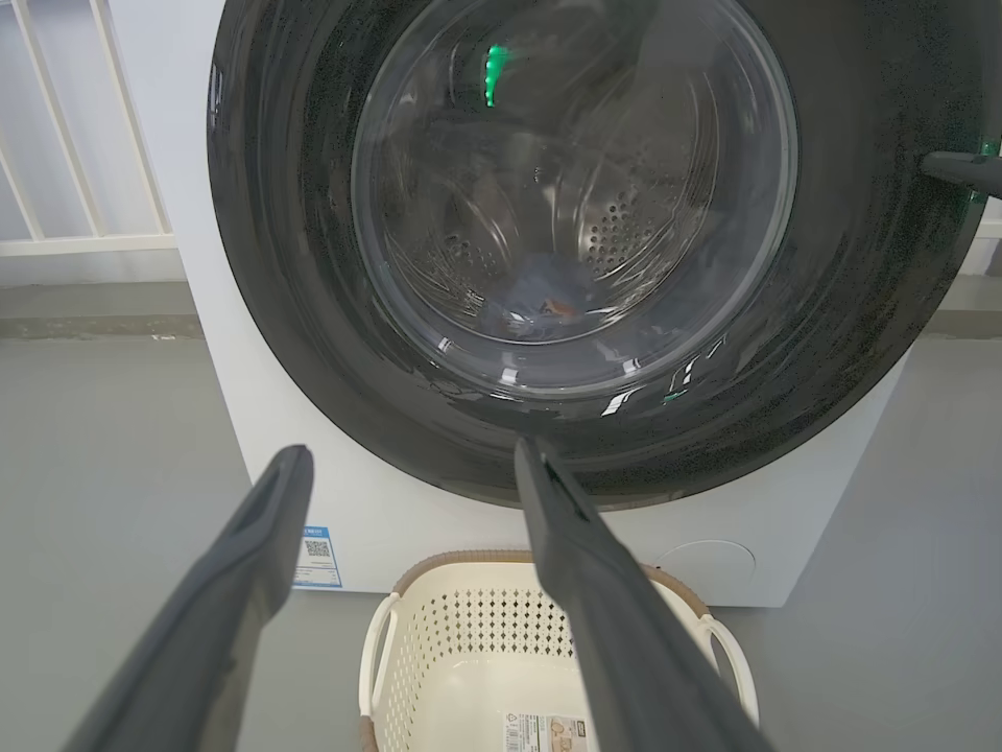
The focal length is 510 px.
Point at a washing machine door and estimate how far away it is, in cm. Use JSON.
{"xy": [283, 260], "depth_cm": 36.2}
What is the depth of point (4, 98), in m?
1.01
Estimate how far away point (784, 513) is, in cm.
46.2
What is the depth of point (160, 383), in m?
1.06
